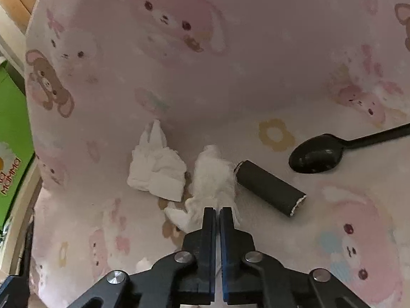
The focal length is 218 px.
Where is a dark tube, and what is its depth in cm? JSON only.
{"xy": [270, 187], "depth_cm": 12.9}
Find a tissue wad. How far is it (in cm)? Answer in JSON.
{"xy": [213, 184], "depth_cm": 12.9}
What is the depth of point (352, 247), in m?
0.09
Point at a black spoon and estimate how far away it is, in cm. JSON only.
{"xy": [323, 156], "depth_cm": 12.8}
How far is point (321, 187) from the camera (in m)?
0.12
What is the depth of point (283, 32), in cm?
12.2
